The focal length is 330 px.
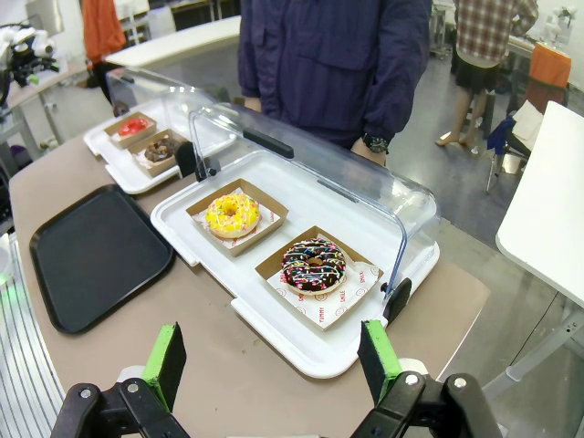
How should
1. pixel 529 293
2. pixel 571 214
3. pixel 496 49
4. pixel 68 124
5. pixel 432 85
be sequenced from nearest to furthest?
pixel 571 214 → pixel 529 293 → pixel 496 49 → pixel 68 124 → pixel 432 85

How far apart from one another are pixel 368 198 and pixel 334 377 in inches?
9.00

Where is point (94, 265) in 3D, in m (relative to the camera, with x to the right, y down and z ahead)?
(-0.368, 0.075, 0.534)

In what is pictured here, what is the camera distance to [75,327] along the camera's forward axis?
441mm

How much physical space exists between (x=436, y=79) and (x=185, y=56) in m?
3.189

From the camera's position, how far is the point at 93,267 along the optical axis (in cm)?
53.0

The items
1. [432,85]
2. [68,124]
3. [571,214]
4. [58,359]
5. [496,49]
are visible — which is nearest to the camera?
[58,359]

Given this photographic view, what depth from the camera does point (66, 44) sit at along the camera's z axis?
3.520 meters

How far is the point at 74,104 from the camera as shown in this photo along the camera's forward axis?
3.457 metres

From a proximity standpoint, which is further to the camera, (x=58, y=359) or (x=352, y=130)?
(x=352, y=130)

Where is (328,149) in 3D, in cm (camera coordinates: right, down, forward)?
(4.9, -10.3, 43.3)

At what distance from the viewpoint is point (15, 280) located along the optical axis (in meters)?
0.630

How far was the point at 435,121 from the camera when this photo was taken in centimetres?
275.3

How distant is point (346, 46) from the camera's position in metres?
0.640

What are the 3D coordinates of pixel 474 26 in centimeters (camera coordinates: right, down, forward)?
(120.5, -131.8, 164.9)

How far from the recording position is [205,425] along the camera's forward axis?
0.347 metres

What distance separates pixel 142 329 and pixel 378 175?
401mm

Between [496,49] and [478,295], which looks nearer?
[478,295]

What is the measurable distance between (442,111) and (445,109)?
0.082m

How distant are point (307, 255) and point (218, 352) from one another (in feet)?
0.619

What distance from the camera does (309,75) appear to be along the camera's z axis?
0.710 meters

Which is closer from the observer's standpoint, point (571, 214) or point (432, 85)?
point (571, 214)

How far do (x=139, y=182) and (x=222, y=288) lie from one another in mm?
371
